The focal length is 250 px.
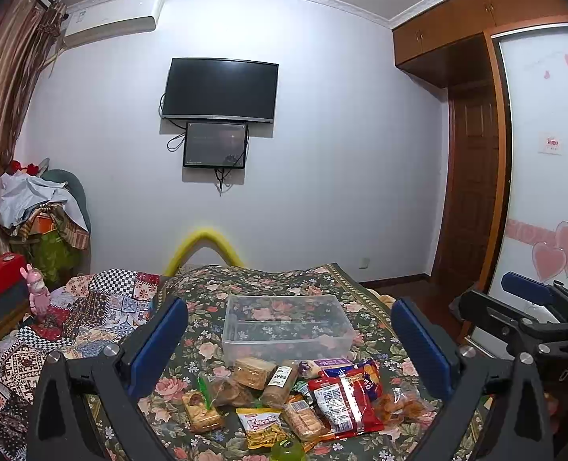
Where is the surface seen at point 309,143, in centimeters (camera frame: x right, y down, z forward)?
(17.3, -60.2, 161.5)

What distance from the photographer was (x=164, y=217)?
1.464 meters

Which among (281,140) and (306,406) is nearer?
(306,406)

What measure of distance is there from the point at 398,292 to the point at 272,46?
2.258 m

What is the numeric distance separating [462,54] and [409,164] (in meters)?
1.108

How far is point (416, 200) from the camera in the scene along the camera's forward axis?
1991 millimetres

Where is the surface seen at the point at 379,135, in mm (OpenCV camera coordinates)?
(753, -756, 1740)

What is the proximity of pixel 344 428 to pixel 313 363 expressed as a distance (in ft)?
0.472

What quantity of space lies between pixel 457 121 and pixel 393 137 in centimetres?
79.0

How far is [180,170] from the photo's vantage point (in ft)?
4.687

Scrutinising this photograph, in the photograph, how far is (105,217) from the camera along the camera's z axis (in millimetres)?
1334

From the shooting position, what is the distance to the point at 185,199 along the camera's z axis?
4.855ft

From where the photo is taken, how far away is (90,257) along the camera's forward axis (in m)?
1.347

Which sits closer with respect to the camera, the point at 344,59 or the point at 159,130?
the point at 159,130

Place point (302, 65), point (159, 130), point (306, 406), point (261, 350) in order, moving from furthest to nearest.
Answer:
1. point (302, 65)
2. point (159, 130)
3. point (261, 350)
4. point (306, 406)

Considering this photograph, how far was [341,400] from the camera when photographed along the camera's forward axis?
289mm

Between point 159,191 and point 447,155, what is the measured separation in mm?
2483

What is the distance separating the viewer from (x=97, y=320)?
0.709 meters

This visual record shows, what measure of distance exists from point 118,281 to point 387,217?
6.397ft

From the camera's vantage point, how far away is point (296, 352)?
413 mm

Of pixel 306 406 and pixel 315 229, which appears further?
pixel 315 229

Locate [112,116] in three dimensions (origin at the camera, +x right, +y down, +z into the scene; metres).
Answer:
(-1.153, -0.759, 1.206)

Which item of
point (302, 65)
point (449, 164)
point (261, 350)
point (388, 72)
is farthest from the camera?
point (449, 164)
